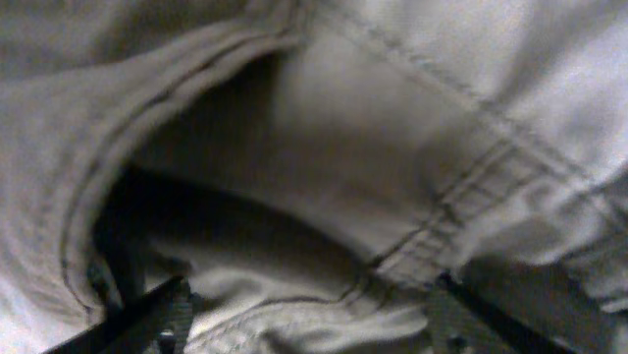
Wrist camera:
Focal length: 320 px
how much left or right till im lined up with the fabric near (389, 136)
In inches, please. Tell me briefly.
0.8 in right.
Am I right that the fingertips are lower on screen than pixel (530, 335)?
No.
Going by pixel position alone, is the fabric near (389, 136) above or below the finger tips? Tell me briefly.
In the photo, the fabric near (389, 136) is above the finger tips.
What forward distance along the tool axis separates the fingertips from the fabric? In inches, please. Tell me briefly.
Approximately 0.4 in.
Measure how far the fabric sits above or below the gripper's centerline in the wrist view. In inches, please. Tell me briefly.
1.8 in up relative to the gripper axis.
